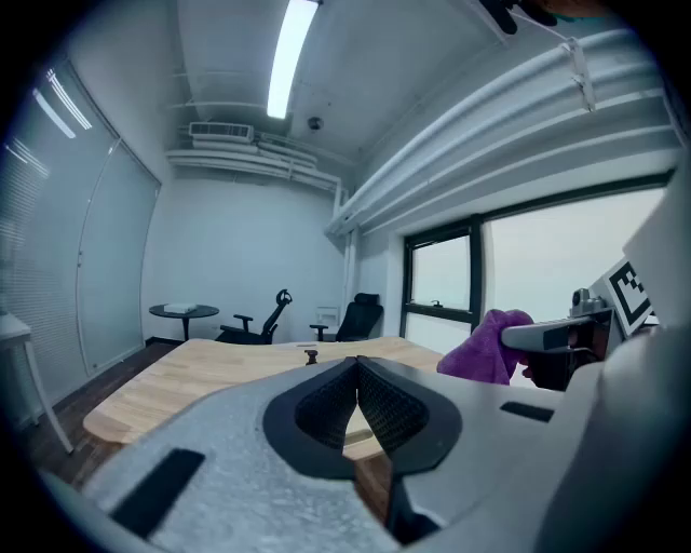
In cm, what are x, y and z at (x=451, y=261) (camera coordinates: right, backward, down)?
(98.7, -146.9, -14.8)

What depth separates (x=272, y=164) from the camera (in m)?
1.914

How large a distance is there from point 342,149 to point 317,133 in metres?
0.489

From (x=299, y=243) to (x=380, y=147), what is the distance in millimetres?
1924

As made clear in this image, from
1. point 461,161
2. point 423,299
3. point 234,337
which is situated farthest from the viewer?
point 423,299

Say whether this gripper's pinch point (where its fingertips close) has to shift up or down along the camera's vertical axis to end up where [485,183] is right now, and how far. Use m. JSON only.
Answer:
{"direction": "up", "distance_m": 0.746}

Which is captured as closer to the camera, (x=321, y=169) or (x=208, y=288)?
(x=208, y=288)

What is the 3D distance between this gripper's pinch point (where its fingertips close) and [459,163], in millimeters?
1434

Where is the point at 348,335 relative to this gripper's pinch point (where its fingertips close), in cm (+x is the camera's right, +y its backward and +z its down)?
(-5.1, -174.4, 63.4)

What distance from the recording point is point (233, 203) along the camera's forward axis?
2038 mm

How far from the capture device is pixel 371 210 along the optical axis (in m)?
1.791

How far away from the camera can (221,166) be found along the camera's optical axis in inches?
67.90

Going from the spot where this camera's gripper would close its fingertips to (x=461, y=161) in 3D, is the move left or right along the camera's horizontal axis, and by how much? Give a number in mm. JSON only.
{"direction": "right", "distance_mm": 770}

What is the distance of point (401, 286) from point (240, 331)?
1.793 m

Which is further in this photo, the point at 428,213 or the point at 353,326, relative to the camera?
the point at 353,326

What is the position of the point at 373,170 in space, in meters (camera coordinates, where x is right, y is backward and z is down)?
(0.315, -2.184, -1.600)

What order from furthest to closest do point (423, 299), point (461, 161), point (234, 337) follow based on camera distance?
point (423, 299)
point (234, 337)
point (461, 161)

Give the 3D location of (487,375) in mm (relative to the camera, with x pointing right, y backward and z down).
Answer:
(154, -137, 112)

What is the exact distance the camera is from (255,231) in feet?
7.153

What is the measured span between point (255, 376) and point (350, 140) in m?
2.935

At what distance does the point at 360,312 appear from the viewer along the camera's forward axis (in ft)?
6.491

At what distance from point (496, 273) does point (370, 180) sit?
132.6 cm

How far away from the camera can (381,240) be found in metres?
2.070

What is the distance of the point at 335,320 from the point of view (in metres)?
2.629

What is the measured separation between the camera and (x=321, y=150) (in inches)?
81.00

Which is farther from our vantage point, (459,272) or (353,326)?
(353,326)

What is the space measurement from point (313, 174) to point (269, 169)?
66.3cm
